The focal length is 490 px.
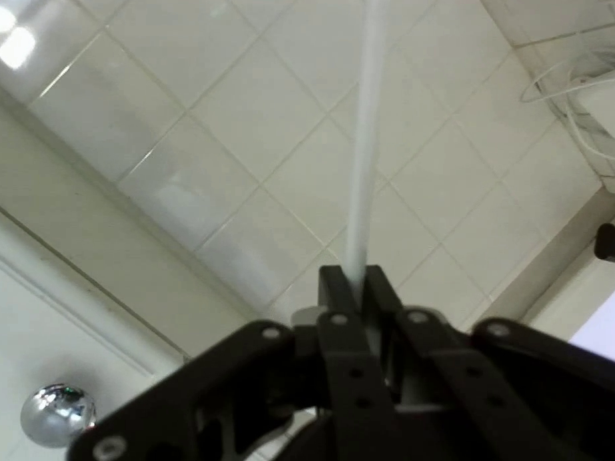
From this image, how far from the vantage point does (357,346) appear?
0.113 metres

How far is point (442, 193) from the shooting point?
0.635m

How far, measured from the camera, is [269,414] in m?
0.122

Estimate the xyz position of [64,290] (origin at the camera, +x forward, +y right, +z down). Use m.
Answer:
(0.211, -0.109, 0.027)

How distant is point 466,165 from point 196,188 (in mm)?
340

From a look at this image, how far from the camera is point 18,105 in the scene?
1.499ft

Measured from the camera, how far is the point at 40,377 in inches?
8.31

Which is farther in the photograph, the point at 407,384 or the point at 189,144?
the point at 189,144

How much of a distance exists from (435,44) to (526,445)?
0.578 meters

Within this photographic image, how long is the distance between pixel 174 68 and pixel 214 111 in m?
0.058

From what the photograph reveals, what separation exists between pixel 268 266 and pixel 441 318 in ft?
1.496

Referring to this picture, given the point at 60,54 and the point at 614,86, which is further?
the point at 614,86

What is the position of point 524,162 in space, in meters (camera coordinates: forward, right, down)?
(0.664, 0.280, -0.088)

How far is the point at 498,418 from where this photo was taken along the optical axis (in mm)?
86

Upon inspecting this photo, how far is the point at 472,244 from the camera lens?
0.666m

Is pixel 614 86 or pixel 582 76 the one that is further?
pixel 582 76

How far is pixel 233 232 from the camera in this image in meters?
0.556

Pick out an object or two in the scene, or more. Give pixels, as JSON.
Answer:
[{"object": "hanger bar", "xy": [364, 140]}]
